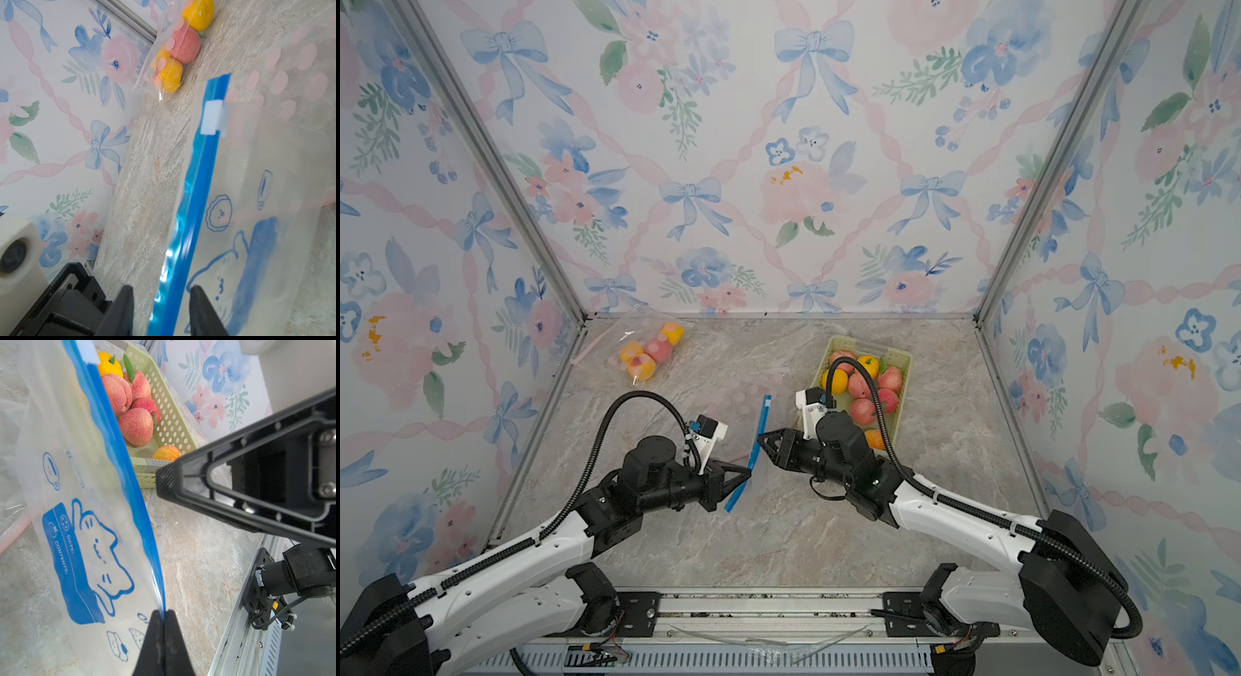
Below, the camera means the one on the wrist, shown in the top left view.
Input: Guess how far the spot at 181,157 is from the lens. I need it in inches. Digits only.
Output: 16.8
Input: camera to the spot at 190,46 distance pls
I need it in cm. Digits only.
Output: 45.9
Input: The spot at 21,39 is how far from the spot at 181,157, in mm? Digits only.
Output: 515
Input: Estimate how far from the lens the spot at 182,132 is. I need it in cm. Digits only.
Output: 44.9
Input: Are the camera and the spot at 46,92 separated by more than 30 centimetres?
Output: yep
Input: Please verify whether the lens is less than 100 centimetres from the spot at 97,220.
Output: yep
